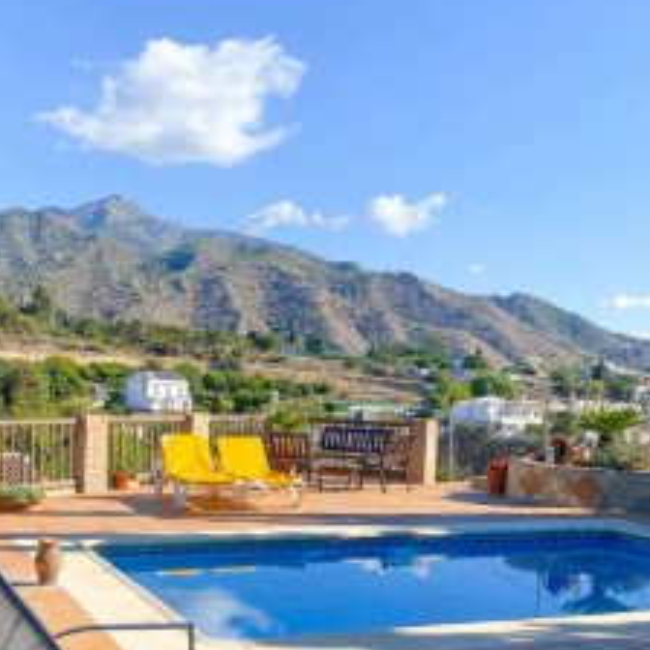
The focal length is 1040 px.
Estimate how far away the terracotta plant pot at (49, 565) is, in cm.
756.6
